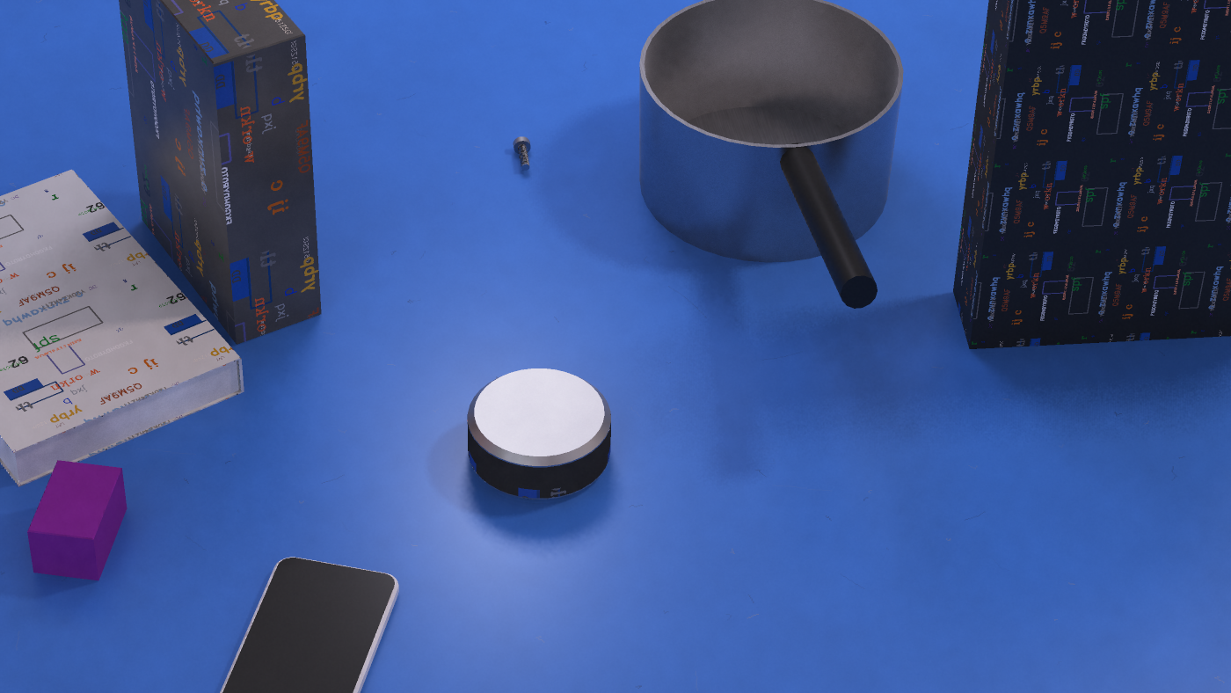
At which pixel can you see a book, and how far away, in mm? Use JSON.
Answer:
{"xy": [92, 333], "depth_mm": 1841}

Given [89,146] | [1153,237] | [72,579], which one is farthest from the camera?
[89,146]

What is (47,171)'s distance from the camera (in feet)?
6.576

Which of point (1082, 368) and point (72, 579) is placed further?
point (1082, 368)

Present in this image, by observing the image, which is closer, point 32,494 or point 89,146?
point 32,494

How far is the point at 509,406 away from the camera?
5.868 feet

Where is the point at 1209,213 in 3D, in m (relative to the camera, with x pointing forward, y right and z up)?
(1.833, 0.360, 0.081)

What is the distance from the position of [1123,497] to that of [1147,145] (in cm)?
20.9

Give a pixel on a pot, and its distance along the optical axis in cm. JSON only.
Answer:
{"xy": [775, 100], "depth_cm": 206.3}

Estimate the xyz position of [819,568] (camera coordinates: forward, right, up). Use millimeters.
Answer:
(1742, 117, -128)

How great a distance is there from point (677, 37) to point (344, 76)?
24.6 centimetres

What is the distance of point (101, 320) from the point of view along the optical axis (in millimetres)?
1850

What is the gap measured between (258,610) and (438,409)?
201 millimetres

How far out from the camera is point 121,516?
5.764 ft

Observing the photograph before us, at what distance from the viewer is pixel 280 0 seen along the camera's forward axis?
84.95 inches

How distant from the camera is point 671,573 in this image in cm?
173.7

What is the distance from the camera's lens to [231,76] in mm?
1748

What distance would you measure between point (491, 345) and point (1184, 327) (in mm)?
434

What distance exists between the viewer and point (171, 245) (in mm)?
1929
